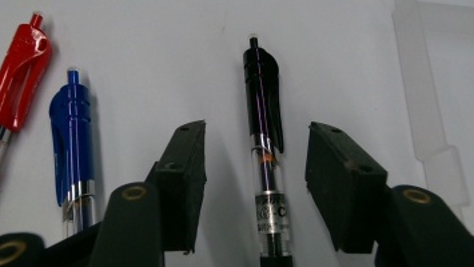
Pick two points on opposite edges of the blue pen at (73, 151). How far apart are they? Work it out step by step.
Physical size ≈ 1.5 cm
Endpoints: (54, 153), (91, 151)
Apparent size = √((91 - 54)² + (153 - 151)²) = 37 px
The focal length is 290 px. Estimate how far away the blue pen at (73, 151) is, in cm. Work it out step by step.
Distance = focal length × physical size / apparent size = 290 × 1.5 / 37 = 11.8 cm
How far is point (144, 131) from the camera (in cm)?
12.8
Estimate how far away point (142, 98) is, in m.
0.134
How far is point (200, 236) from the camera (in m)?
0.113
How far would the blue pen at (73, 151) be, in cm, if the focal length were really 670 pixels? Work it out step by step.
Distance = focal length × physical size / apparent size = 670 × 1.5 / 37 = 27.2 cm
